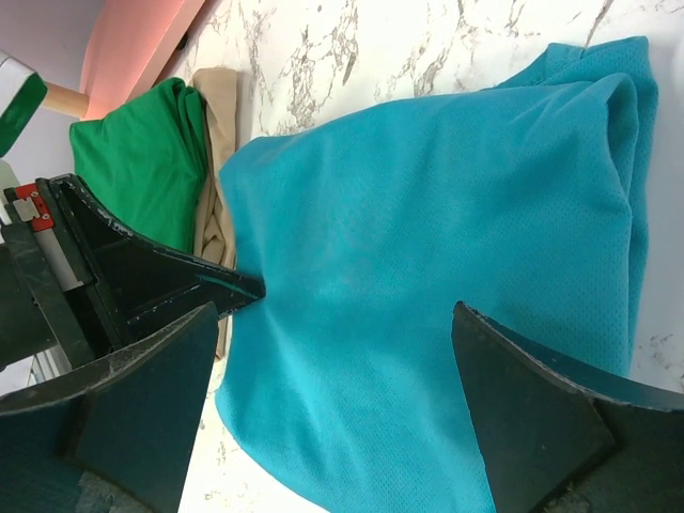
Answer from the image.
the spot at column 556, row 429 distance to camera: 3.1 in.
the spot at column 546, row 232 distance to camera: 6.0 in.
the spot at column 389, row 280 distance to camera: 7.8 in.
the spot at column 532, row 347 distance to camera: 4.0 in.
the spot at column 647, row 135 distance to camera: 6.0 in.
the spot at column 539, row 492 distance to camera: 3.4 in.
